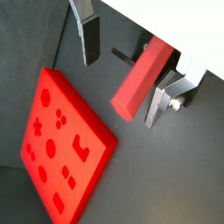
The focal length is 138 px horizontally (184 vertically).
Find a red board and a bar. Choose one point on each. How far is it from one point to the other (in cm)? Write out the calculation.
Red board: pixel (61, 144), depth ≈ 31.6 cm
Bar: pixel (140, 79), depth ≈ 16.2 cm
Gap in the image plane ≈ 17.0 cm
Depth gap = 31.6 - 16.2 = 15.4 cm
Total distance = sqrt(gap in the image plane^2 + depth gap^2) = sqrt(17.0^2 + 15.4^2) = 22.9 cm
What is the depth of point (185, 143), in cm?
22.7
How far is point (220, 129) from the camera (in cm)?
20.2
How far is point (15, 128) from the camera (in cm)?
42.8
